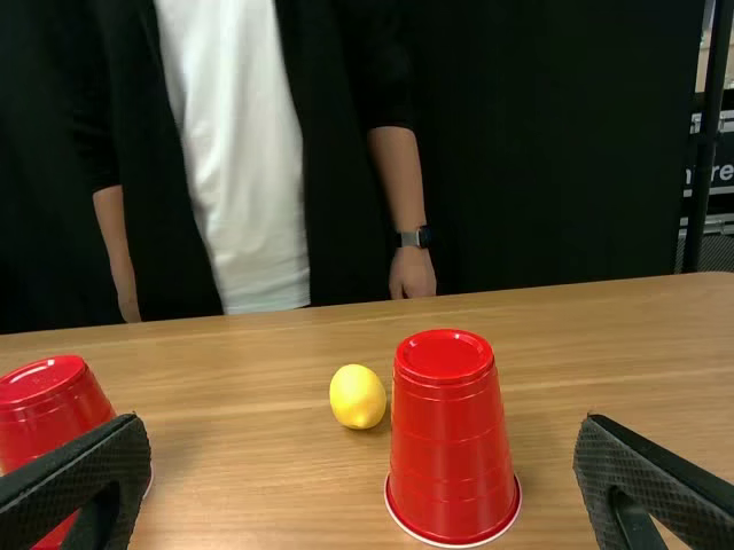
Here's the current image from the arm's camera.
camera range gap pixel (655, 141) over pixel (311, 269)	107 millimeters.
foreground pick, pixel (186, 489) vs pixel (543, 387)	Pixel (186, 489).
closest between pixel (228, 305) and pixel (674, 473)	Pixel (674, 473).
camera-to-pixel (556, 128) distance	766 millimeters.
estimated 3D distance, pixel (543, 387) to pixel (228, 305)	473 millimeters.
pixel (556, 128) to pixel (311, 269) straight line	491 millimeters.
